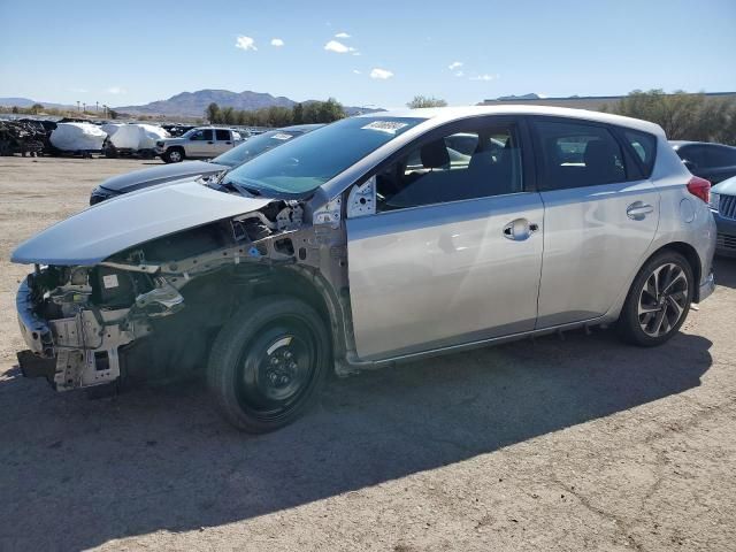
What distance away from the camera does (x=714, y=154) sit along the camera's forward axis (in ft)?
35.2

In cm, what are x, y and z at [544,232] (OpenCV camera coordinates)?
(116, -28, 402)

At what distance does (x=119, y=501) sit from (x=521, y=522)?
188 centimetres

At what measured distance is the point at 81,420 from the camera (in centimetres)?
365

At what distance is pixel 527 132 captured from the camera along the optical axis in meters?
4.15

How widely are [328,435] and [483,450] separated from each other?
0.89 meters

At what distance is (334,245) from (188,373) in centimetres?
111

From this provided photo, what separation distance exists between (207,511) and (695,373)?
362 cm

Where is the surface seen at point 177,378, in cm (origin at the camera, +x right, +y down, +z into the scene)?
(-109, 59, 350)

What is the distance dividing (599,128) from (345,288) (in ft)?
8.00

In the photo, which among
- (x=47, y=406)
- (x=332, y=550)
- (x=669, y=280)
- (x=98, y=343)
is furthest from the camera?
(x=669, y=280)

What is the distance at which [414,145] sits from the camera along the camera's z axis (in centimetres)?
376

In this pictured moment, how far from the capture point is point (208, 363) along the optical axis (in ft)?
11.1

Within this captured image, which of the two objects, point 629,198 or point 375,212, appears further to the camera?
point 629,198

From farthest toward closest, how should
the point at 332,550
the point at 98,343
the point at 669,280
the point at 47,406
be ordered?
the point at 669,280 → the point at 47,406 → the point at 98,343 → the point at 332,550

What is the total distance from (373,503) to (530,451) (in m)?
1.02

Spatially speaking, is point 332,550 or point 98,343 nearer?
point 332,550

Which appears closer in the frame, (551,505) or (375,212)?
(551,505)

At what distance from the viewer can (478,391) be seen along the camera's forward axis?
4.14 m

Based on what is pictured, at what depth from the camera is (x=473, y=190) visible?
391 centimetres

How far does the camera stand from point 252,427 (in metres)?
3.46

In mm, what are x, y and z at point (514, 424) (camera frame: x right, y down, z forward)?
(889, 903, 3709)

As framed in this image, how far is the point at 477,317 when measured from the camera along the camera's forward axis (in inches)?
155
